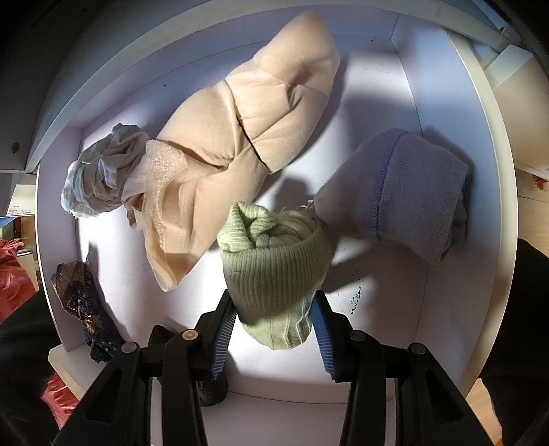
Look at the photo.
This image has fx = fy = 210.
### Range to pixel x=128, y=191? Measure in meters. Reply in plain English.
In camera coordinates, pixel x=128, y=191 has a depth of 0.111 metres.

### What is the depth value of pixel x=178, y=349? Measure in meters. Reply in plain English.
Seen from the camera, pixel x=178, y=349 lies at a depth of 0.063 metres.

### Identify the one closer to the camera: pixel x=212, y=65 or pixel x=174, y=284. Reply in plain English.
Looking at pixel x=212, y=65 and pixel x=174, y=284, what sits nearer the lens is pixel x=174, y=284.

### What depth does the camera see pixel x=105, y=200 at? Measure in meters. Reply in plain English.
The estimated depth of pixel x=105, y=200 from the camera is 0.137 metres.

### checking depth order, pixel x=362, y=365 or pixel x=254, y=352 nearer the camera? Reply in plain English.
From the camera's viewpoint, the closer of pixel x=362, y=365 and pixel x=254, y=352 is pixel x=362, y=365.

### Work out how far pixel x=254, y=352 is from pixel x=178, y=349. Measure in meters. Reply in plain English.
distance from pixel x=254, y=352 to pixel x=178, y=349 is roughly 0.119 metres

